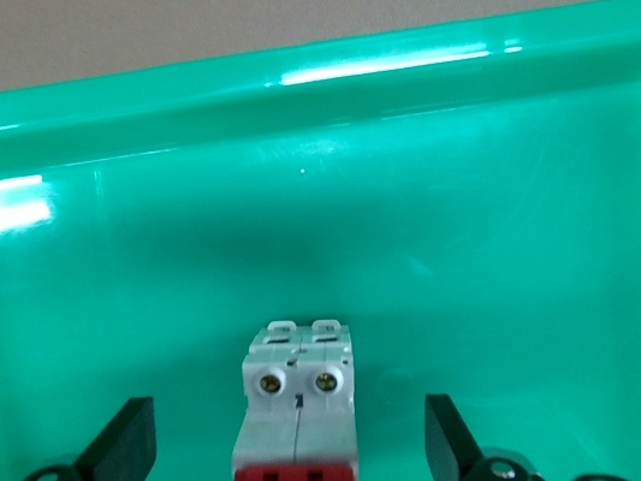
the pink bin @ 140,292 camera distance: not in frame
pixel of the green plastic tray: 294,102
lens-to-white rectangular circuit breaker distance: 142 mm
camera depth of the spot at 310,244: 186 mm
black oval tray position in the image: can't see any black oval tray
